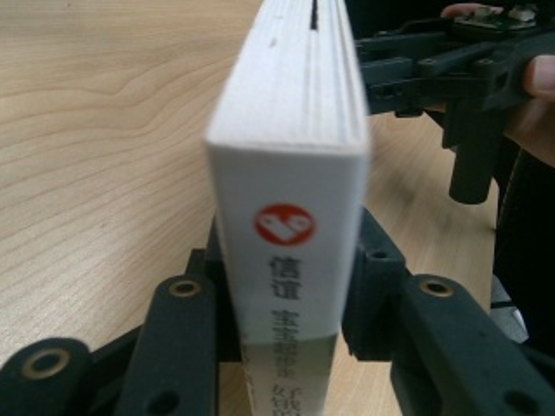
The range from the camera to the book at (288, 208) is 5.3 cm.
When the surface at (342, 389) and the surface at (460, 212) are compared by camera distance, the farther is the surface at (460, 212).
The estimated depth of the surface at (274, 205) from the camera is 5.3 cm.
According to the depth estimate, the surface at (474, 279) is 28.7 cm from the camera.
